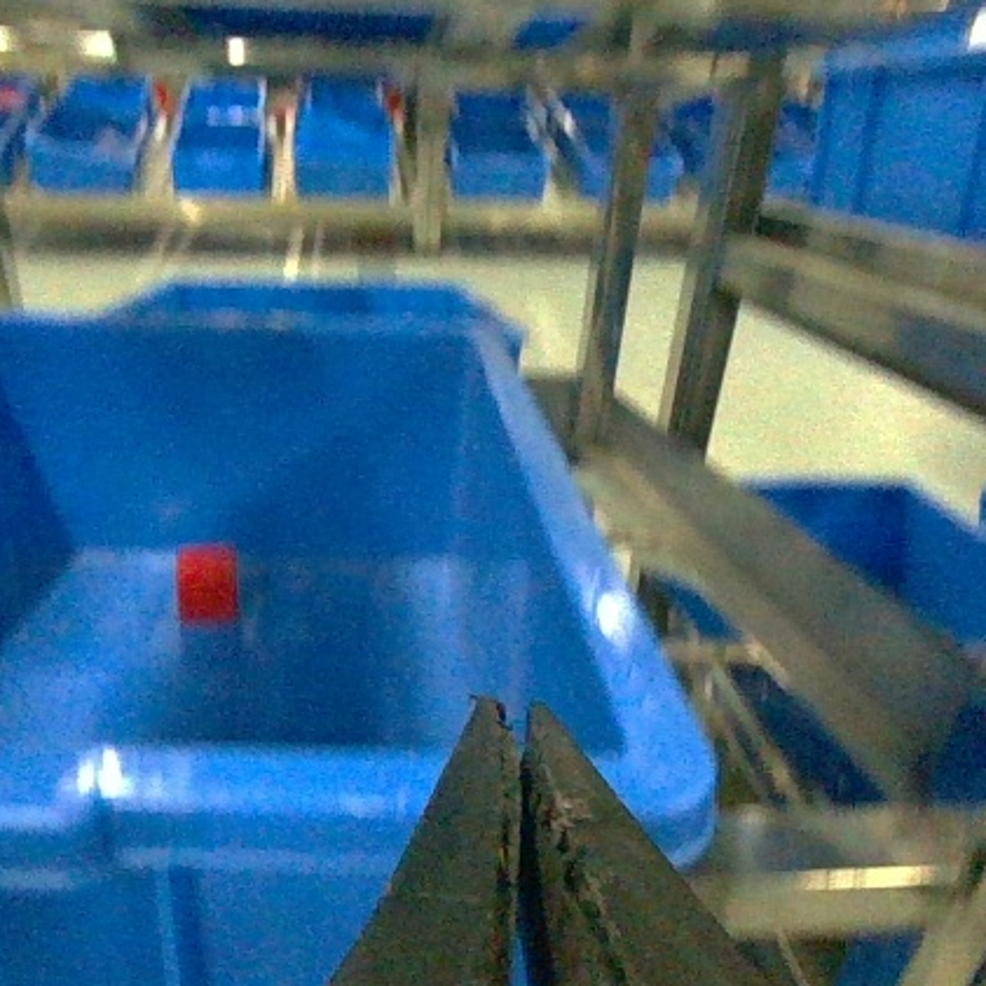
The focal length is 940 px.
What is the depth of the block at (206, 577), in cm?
58.3
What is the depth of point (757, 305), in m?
0.880
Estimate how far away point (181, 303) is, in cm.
95.2
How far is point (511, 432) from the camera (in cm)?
38.8
